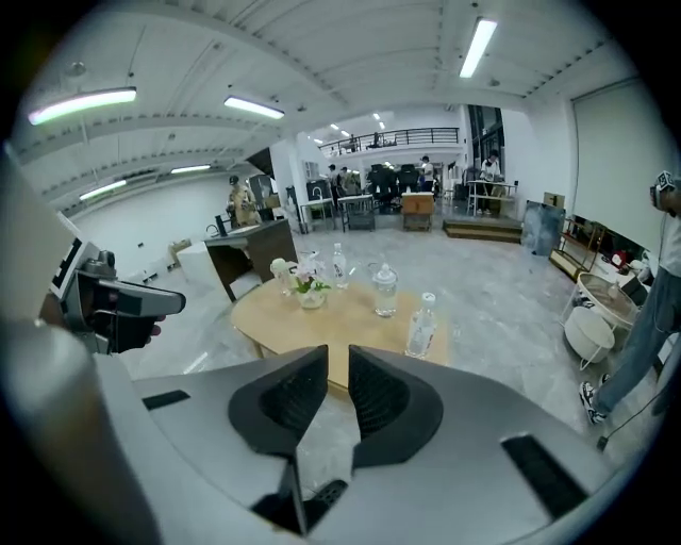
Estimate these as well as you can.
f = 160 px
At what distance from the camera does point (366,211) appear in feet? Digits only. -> 11.1
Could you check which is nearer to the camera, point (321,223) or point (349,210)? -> point (349,210)
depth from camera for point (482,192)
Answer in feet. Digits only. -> 8.5
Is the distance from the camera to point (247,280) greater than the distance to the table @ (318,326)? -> yes
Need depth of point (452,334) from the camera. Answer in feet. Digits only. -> 3.0
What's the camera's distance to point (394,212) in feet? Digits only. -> 11.5
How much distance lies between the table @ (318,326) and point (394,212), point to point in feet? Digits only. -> 11.7
